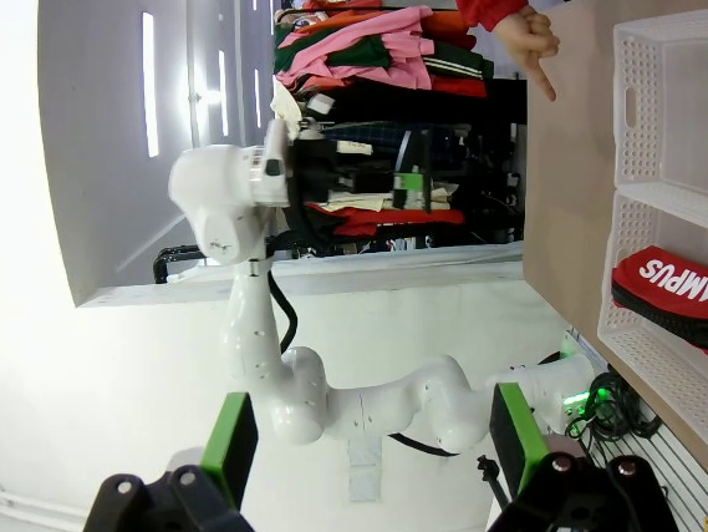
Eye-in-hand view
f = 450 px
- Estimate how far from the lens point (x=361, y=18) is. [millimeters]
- Around 1573mm
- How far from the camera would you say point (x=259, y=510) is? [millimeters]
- Around 1986mm
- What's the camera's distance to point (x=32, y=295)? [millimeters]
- Around 1695mm
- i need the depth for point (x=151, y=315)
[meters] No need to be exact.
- Around 1.75m
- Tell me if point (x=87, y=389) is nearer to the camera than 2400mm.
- Yes
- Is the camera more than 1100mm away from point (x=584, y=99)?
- No
